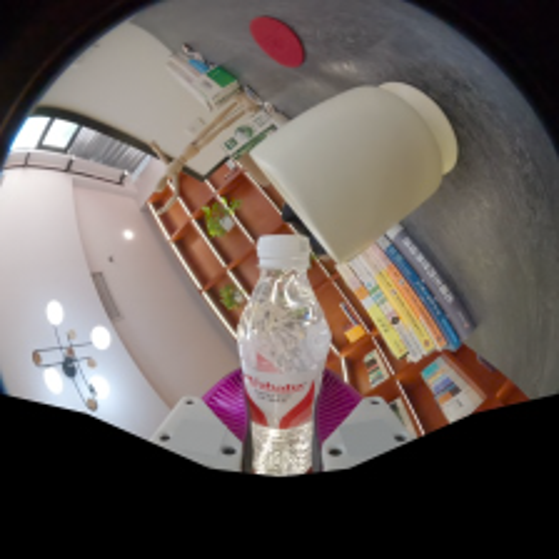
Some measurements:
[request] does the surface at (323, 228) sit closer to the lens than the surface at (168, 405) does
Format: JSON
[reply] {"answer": true}
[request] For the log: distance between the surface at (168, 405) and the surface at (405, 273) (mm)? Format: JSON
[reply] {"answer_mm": 1897}
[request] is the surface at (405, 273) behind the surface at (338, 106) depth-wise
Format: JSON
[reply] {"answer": true}
